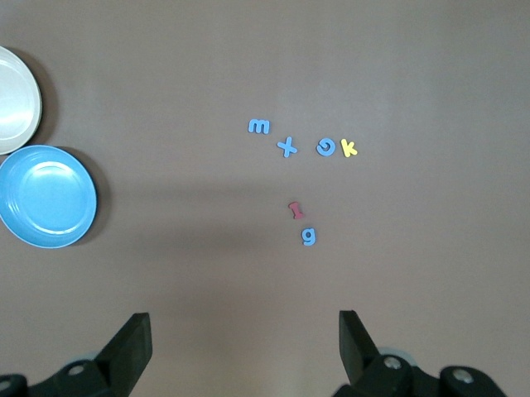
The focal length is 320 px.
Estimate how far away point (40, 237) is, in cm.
62.6
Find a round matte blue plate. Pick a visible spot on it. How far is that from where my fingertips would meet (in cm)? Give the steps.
Where the fingertips would meet: pixel (245, 316), depth: about 16.4 cm
Round matte blue plate: pixel (48, 200), depth: about 62.1 cm
Ahead = object depth - fingertip depth = 62.1 - 16.4 = 45.7 cm
Right of the fingertips: about -41.6 cm
Down from the fingertips: about -5.8 cm
Straight-line distance = sqrt(ahead^2 + right^2 + down^2) = sqrt(45.7^2 + (-41.6)^2 + (-5.8)^2) = 62.1 cm
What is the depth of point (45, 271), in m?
0.652
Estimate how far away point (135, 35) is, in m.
0.572
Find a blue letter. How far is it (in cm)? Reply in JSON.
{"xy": [326, 145], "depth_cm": 58.4}
